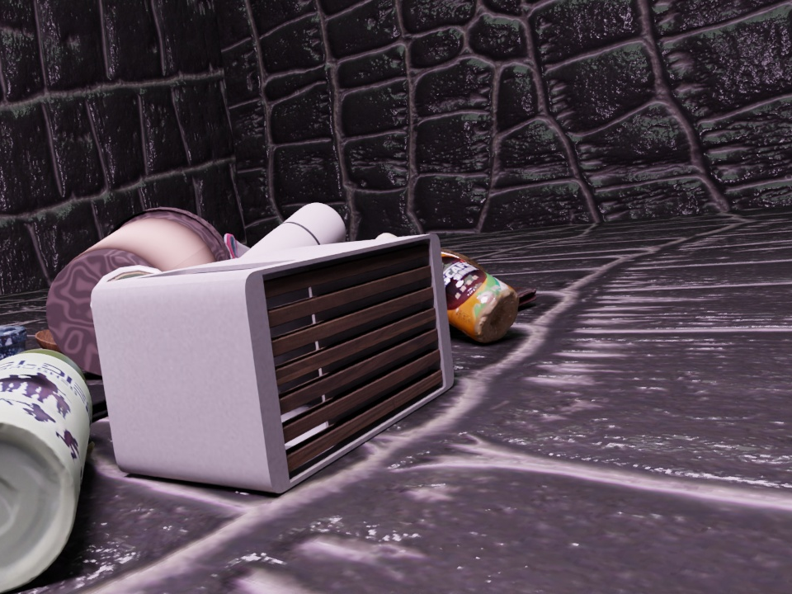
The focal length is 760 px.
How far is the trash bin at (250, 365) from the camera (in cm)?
49.8
